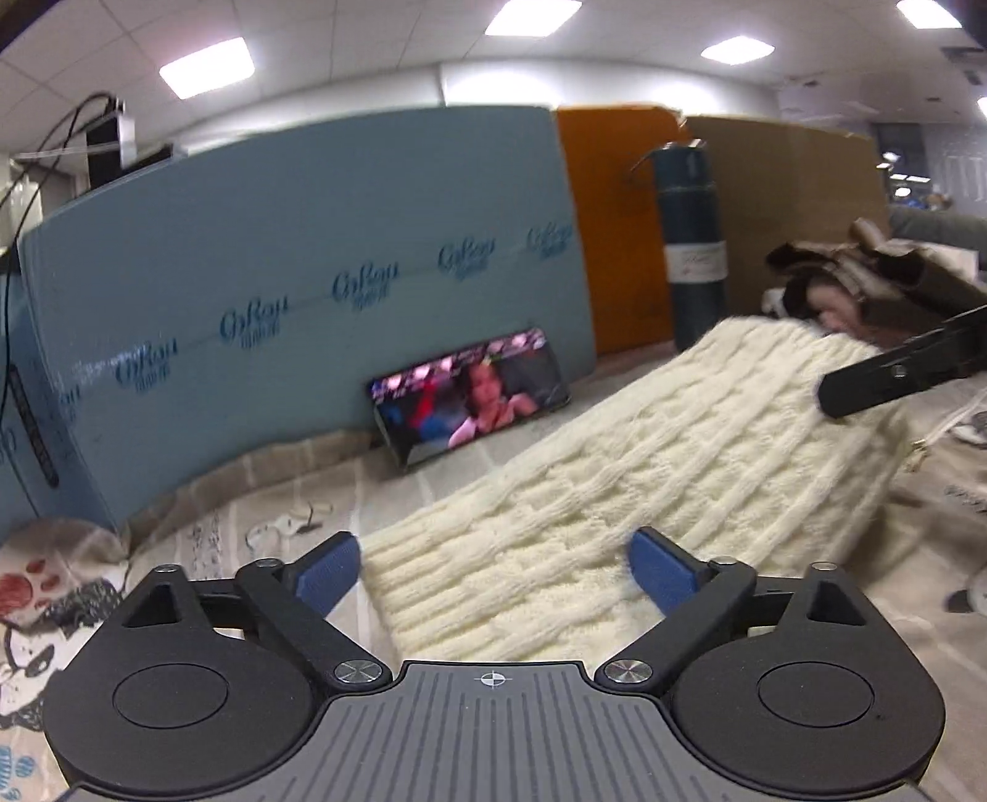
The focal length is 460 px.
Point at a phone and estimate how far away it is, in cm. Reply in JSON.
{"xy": [447, 402], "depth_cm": 34.6}
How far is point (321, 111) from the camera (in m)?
2.922
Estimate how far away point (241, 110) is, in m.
2.710
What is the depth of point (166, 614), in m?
0.074
